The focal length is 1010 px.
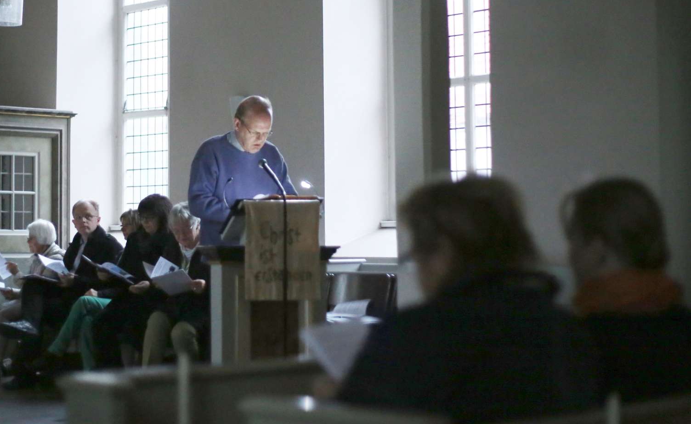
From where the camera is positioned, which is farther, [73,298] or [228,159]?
[73,298]

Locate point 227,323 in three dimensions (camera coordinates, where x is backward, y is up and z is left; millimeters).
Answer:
(-4651, -513, 543)

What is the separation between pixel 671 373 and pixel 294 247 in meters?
2.84

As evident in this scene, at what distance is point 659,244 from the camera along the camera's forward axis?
1.97m

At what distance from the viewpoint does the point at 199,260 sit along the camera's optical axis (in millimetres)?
6089

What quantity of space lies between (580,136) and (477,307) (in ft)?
10.9

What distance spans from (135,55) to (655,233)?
30.8 ft

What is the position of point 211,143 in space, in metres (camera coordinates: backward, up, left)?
(-5.26, 0.36, 0.70)

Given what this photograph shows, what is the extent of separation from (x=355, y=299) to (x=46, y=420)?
224 centimetres

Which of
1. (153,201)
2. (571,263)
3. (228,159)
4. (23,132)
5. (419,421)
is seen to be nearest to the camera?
(419,421)

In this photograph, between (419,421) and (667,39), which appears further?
(667,39)

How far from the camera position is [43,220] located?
26.2 ft

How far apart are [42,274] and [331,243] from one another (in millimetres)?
2333

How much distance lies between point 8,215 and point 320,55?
3451 millimetres

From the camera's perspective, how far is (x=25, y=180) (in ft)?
31.6

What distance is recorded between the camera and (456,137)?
8394mm

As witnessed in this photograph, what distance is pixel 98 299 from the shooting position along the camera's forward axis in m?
7.02

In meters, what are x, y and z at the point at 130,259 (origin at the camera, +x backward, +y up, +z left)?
(-6.78, -0.32, 1.44)

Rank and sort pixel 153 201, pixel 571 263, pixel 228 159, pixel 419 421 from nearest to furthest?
pixel 419 421
pixel 571 263
pixel 228 159
pixel 153 201

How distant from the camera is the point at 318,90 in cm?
837

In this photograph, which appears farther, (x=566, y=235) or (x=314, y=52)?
(x=314, y=52)

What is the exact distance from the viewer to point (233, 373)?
211 cm

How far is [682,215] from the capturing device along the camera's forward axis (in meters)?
4.44
